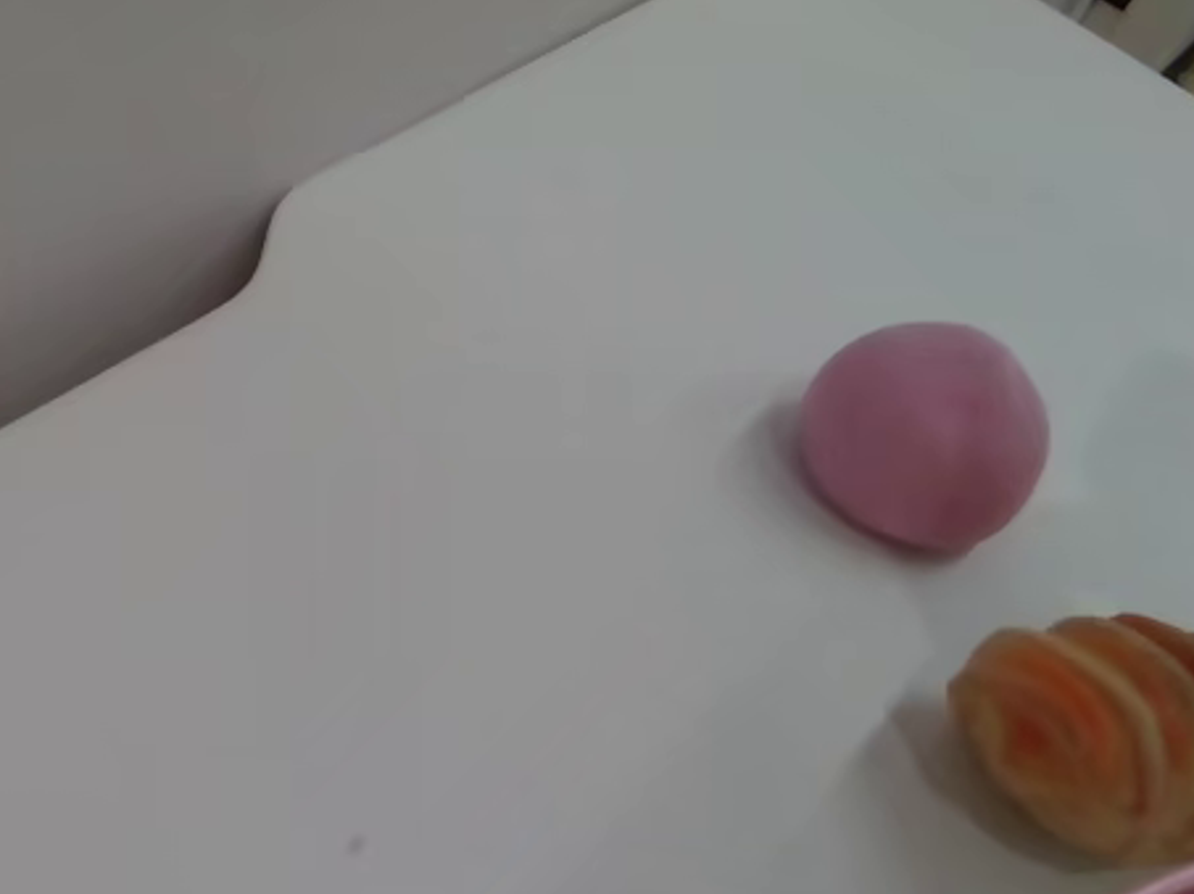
- width of the dome: 0.064 meters
- distance from camera to the bread: 0.360 meters
